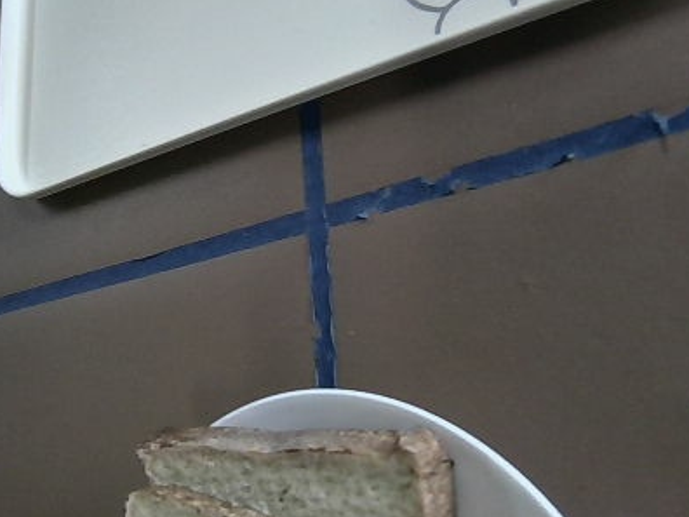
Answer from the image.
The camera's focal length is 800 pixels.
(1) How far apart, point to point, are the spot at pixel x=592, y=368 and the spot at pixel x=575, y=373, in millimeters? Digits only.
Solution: 6
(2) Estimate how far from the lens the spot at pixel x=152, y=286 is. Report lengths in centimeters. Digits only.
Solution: 36.9
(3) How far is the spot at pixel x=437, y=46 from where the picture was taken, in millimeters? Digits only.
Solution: 294
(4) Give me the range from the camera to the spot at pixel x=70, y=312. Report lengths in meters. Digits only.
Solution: 0.398
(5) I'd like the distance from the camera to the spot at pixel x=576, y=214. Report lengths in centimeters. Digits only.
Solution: 26.8
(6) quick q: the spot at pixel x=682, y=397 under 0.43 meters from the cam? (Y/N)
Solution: Y
